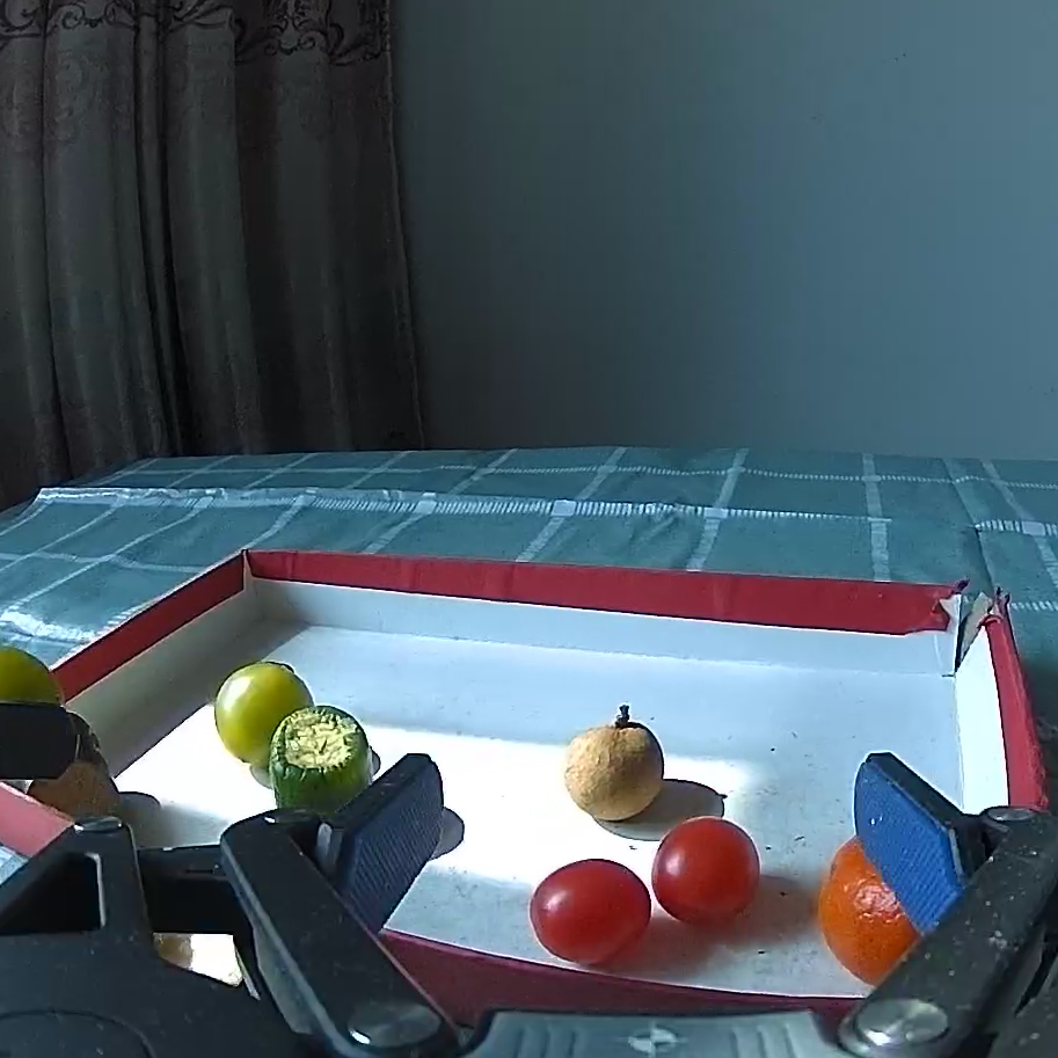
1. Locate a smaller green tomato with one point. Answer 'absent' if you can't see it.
(261, 708)
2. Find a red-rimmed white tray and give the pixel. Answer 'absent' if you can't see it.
(545, 584)
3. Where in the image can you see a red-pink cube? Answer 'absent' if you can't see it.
absent
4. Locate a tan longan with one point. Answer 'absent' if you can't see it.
(617, 772)
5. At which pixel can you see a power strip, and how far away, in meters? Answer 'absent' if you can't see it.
absent
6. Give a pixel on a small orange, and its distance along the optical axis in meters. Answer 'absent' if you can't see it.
(863, 909), 0.17m
